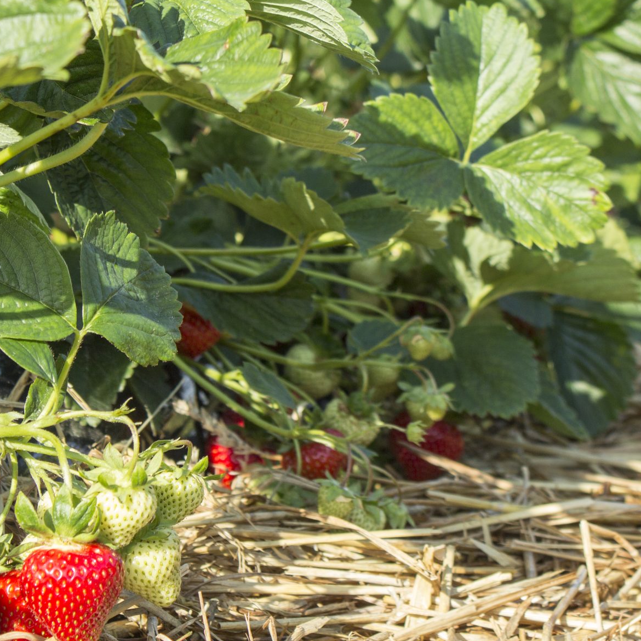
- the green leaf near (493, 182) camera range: 0.634 m.
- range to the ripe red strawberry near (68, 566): 0.433 m.
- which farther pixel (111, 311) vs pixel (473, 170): Pixel (473, 170).
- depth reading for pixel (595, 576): 0.611 m.
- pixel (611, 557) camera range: 0.636 m.
